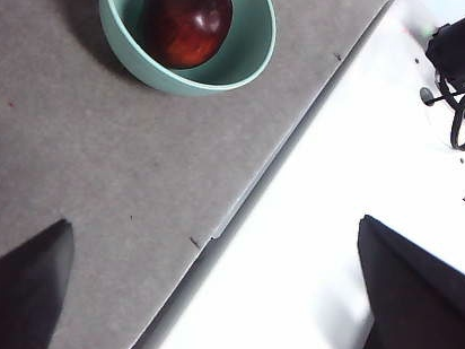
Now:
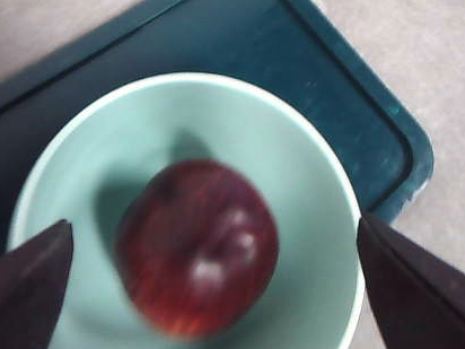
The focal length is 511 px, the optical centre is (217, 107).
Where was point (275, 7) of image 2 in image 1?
out of view
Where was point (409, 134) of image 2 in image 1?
out of view
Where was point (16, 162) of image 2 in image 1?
out of view
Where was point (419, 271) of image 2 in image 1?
on the gripper
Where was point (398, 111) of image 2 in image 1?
out of view
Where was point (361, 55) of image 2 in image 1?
out of view
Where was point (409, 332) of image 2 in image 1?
on the gripper
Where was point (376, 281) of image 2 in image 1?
on the gripper
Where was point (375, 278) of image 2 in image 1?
on the gripper
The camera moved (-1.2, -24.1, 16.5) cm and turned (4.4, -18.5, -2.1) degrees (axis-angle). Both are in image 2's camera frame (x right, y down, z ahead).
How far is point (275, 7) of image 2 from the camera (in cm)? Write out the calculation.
Same point in image 1: out of view, so can't triangulate
Depth ≈ 28.6 cm
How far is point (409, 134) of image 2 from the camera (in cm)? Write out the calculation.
Same point in image 1: out of view, so can't triangulate
Depth ≈ 27.2 cm
